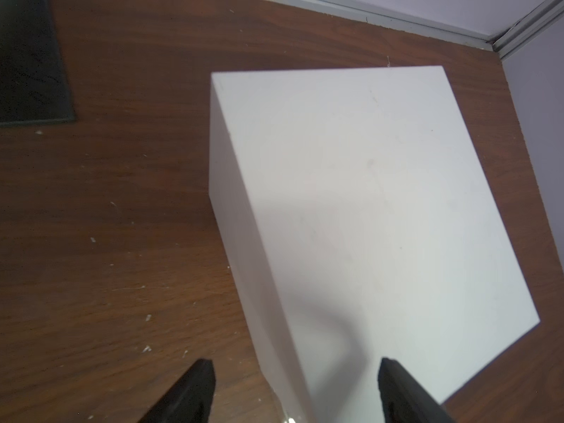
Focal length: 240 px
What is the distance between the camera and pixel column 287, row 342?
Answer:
approximately 94 millimetres
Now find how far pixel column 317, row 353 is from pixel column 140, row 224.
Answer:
approximately 193 millimetres
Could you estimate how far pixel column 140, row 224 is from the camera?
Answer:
approximately 216 millimetres
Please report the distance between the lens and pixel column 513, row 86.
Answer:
approximately 491 millimetres
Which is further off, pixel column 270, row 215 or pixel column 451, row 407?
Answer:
pixel column 451, row 407
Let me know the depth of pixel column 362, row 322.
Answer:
approximately 98 millimetres
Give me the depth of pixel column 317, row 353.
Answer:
approximately 89 millimetres
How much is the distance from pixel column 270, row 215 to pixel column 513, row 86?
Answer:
approximately 678 millimetres
